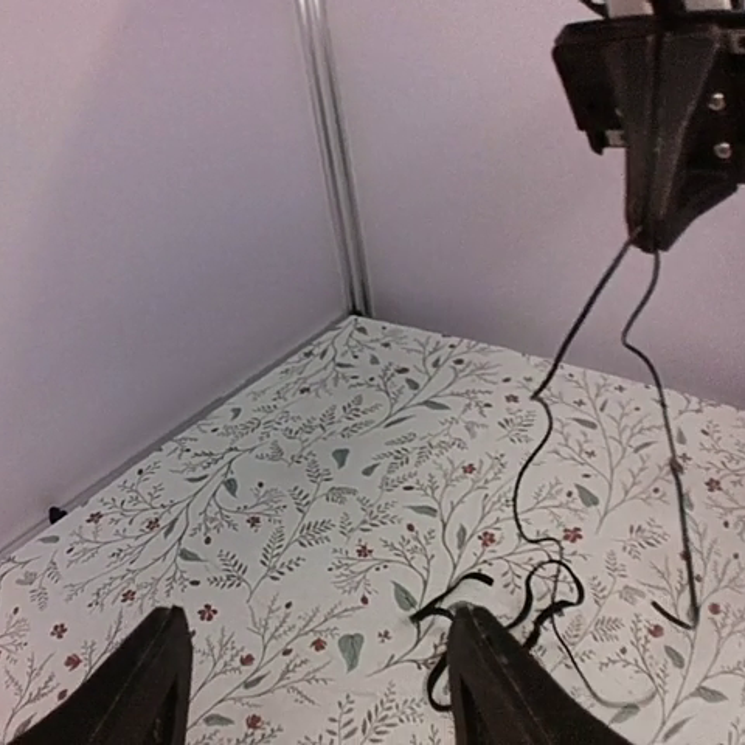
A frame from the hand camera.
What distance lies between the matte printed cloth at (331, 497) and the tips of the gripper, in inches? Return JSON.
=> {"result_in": 16.2}
